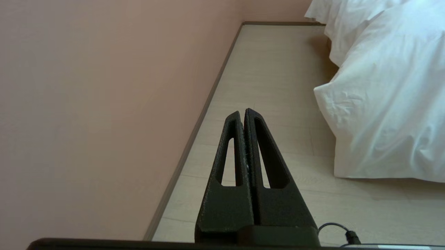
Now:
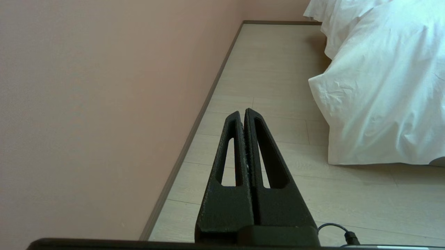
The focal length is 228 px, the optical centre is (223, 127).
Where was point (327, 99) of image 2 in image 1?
[334, 109]
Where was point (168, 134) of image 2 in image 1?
[164, 148]
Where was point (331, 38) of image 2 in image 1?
[336, 42]
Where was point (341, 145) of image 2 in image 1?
[348, 158]
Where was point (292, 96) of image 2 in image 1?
[295, 102]
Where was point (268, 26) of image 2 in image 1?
[269, 27]
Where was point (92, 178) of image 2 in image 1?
[74, 209]
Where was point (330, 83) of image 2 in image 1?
[337, 93]
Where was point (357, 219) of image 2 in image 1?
[367, 240]
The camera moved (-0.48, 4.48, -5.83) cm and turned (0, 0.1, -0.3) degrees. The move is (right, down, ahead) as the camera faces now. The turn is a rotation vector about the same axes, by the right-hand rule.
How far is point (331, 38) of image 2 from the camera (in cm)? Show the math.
Match in image 1: (336, 42)
Lens distortion: small
Without the rotation = (336, 42) rotated by (0, -0.1, 0.3) degrees = (336, 43)
Parallax in x = 336 - 331 = 5 px, too small to triangulate
Depth ≈ 100.9 cm
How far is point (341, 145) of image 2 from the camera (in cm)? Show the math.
Match in image 1: (348, 158)
Lens distortion: small
Without the rotation = (348, 158) rotated by (0, -0.1, 0.3) degrees = (347, 159)
Parallax in y = 159 - 145 = 14 px
Pixels from centre = 159 - 127 = 32 px
Depth = (focal length · move down - pixels from centre · move ahead) / parallax = (228 · 4.48 - 32 · (-5.83)) / 14 = (1021.44 - (-186.56)) / 14 = 1208 / 14 = 86.3 cm
